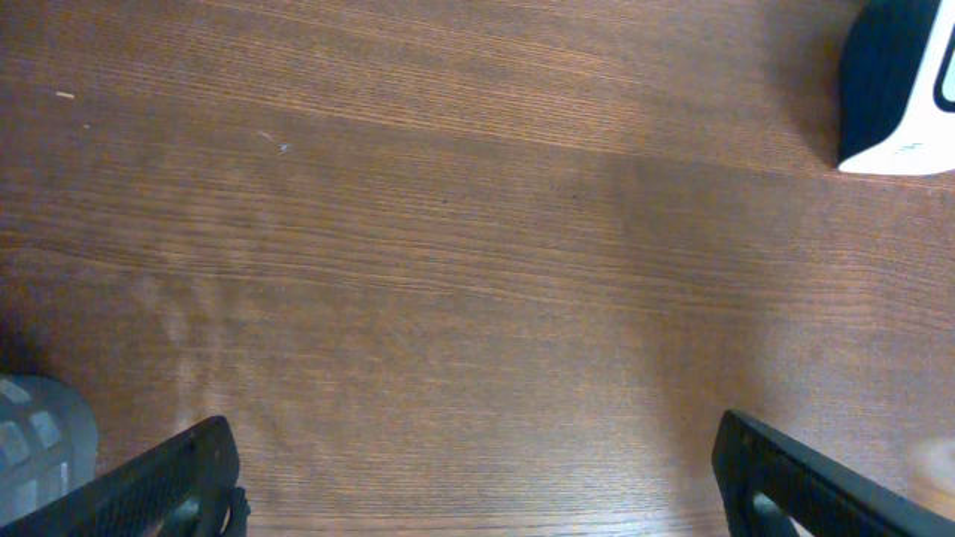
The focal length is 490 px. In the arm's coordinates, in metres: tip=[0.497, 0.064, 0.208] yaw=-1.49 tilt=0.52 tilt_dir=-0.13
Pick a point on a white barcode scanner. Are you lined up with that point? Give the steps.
White barcode scanner: pixel (897, 69)
Going straight down, the gripper lands at: (437, 339)
Error right in the image ≈ 0.280 m
Error up in the image ≈ 0.170 m
Image right, in the arm's axes = (cos(yaw), sin(yaw)) = (cos(-1.49), sin(-1.49)) = (0.081, -0.997)
Image up, in the arm's axes = (-sin(yaw), cos(yaw)) = (0.997, 0.081)
Move = error right × image right + error up × image up = 0.280 × (0.081, -0.997) + 0.170 × (0.997, 0.081) = (0.192, -0.265) m
Goal = tip + move = (0.497, 0.064) + (0.192, -0.265) = (0.689, -0.201) m
Length of the move = √(0.192² + (-0.265)²) = 0.327 m
Lined up (within 0.02 m)? 0.327 ≥ 0.02, so no
